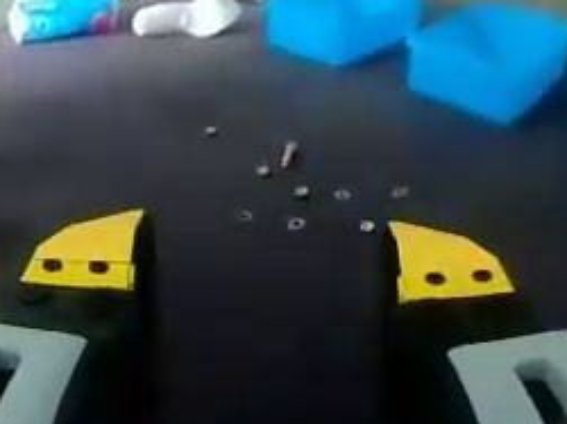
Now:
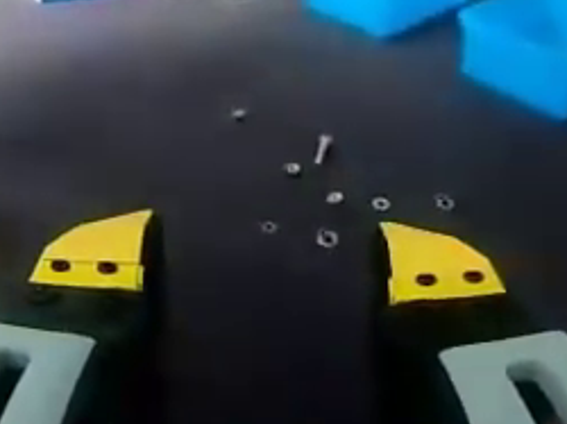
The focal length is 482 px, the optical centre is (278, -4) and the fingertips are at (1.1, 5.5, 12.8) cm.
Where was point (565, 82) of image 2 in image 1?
[506, 91]
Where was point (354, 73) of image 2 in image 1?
[315, 98]
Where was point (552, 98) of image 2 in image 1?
[493, 106]
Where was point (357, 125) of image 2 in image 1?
[319, 138]
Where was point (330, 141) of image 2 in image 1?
[295, 147]
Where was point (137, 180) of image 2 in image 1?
[122, 195]
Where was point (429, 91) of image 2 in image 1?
[382, 109]
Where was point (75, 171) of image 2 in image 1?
[64, 191]
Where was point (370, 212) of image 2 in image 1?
[334, 202]
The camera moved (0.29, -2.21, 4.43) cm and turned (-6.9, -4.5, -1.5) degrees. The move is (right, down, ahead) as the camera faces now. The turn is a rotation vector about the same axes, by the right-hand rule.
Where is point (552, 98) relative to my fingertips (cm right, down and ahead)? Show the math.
Match in image 1: (493, 106)
Lens distortion: large, but it mostly cancels out here
With the camera's turn undone = (493, 106) rotated by (6.9, 4.5, 1.5) degrees = (533, 55)
Disparity in y = 55 - 98 = -43 px
Pixels from centre = 55 - (-4) = 59 px
Depth = (focal length * move down - pixels from centre * move ahead) / disparity = (482 * (-2.21) - 59 * 4.43) / (-43) = (-1065.22 - 261.37) / (-43) = -1326.59 / (-43) = 30.9 cm
Right of the camera ~ 20.2 cm
Down from the camera ~ 7.5 cm
From the fingertips = (right, down, depth) - fingertips = (20.2, 7.5, 30.9) - (1.1, 5.5, 12.8) = (19.1, 2.0, 18.1) cm
Is that point where the fingertips would close? no
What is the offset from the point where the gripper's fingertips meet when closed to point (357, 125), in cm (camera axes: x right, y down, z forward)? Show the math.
Match in image 1: (319, 138)
Lens distortion: small
With the camera's turn undone = (319, 138) rotated by (6.9, 4.5, 1.5) degrees = (353, 79)
Disparity in y = 79 - 125 = -46 px
Pixels from centre = 79 - (-4) = 83 px
Depth = (focal length * move down - pixels from centre * move ahead) / disparity = (482 * (-2.21) - 83 * 4.43) / (-46) = (-1065.22 - 367.69) / (-46) = -1432.91 / (-46) = 31.2 cm
Right of the camera ~ 5.3 cm
Down from the camera ~ 8.7 cm
From the fingertips = (right, down, depth) - fingertips = (5.3, 8.7, 31.2) - (1.1, 5.5, 12.8) = (4.2, 3.2, 18.4) cm
Is that point where the fingertips would close? no
